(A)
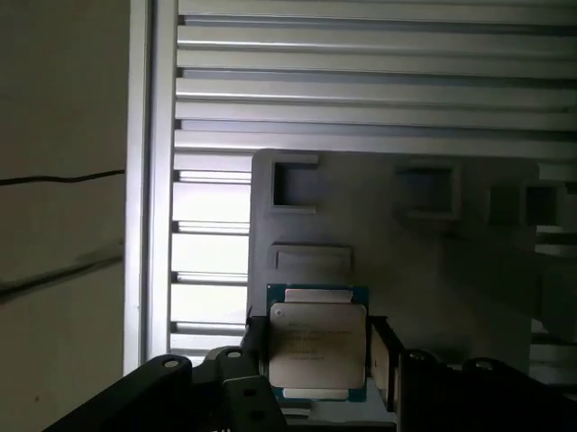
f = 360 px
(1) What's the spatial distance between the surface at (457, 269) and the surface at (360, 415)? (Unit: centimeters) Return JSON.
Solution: {"answer_cm": 13.6}
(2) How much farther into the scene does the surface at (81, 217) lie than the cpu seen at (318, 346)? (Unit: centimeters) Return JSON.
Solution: {"answer_cm": 92.4}
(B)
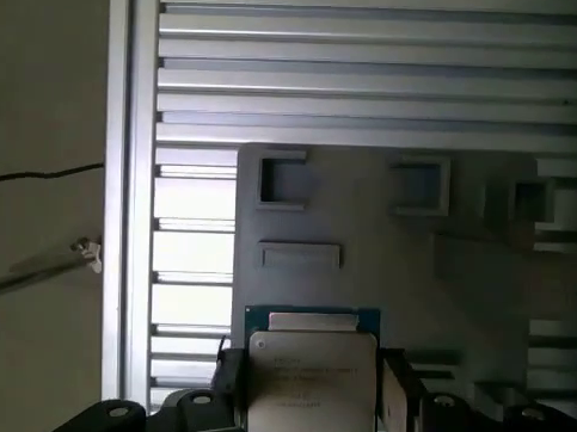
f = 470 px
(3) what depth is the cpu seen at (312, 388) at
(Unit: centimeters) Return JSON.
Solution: {"answer_cm": 15.7}
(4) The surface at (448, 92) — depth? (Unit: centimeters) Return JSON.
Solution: {"answer_cm": 34.9}
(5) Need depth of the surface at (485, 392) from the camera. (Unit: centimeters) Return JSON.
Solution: {"answer_cm": 34.0}
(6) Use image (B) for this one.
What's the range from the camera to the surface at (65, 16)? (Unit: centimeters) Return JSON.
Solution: {"answer_cm": 112.6}
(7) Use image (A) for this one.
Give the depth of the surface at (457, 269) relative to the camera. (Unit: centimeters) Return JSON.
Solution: {"answer_cm": 26.7}
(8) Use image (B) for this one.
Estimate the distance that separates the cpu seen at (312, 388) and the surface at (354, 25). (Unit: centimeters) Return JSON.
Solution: {"answer_cm": 27.6}
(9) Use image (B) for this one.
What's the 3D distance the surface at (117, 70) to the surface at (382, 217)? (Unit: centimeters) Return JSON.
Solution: {"answer_cm": 22.1}
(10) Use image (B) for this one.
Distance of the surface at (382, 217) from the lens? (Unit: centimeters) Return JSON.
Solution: {"answer_cm": 34.4}
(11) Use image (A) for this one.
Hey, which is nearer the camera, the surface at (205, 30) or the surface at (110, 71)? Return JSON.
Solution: {"answer": "surface at (205, 30)"}
